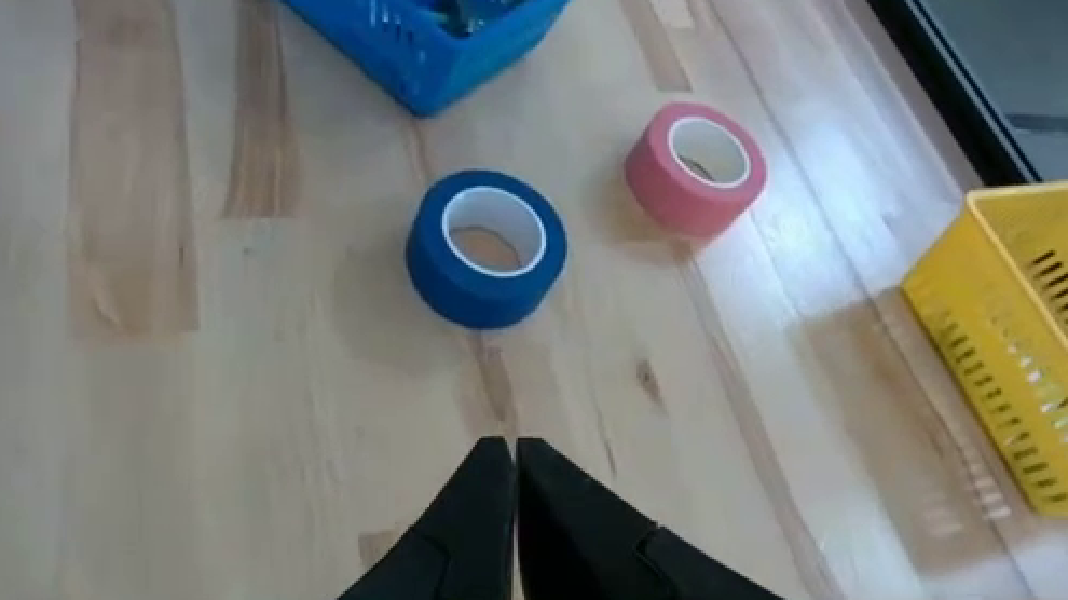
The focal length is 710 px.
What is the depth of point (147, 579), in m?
0.210
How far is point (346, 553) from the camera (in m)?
0.228
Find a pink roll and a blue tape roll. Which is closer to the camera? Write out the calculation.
Pink roll: at (695, 162), depth: about 34.6 cm
Blue tape roll: at (480, 296), depth: about 26.2 cm
Compare the depths: 26.2 < 34.6
Answer: blue tape roll
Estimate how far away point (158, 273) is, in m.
0.255
